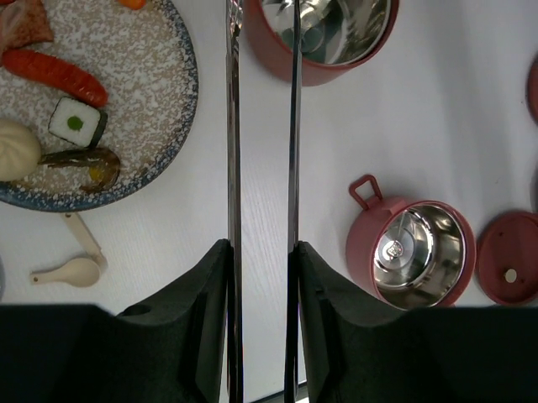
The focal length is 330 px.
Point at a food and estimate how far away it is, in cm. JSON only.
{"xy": [34, 66], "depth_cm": 30.6}
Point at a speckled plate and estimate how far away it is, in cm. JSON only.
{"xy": [139, 52], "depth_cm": 34.8}
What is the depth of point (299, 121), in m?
0.401
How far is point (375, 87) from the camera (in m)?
0.419
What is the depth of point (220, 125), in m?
0.382
